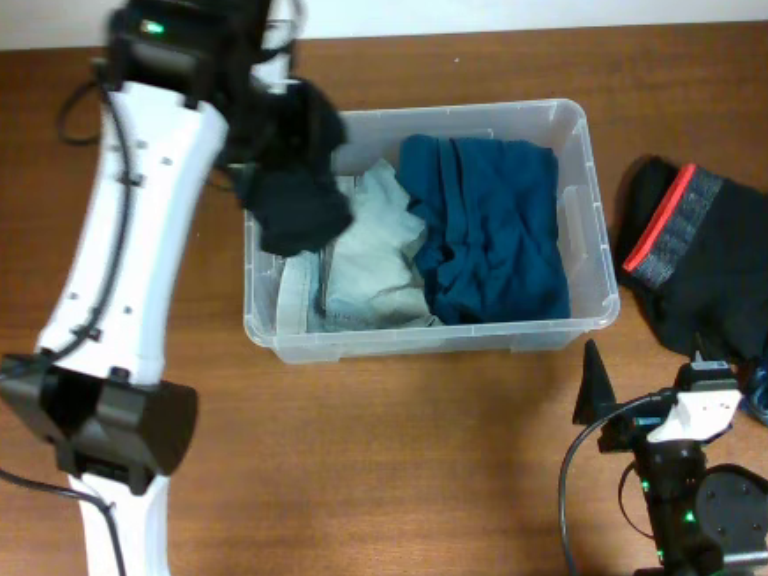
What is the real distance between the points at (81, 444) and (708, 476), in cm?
45.7
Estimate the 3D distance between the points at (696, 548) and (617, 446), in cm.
12.3
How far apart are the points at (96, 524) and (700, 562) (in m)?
0.46
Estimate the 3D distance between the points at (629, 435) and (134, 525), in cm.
42.1
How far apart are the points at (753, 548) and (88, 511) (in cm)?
48.3
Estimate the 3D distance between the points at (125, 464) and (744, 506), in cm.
44.9
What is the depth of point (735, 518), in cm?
59.5
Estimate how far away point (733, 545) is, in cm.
58.6
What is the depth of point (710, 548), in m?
0.60
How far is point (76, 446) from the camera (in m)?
0.54
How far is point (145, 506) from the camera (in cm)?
56.9
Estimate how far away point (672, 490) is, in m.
0.68
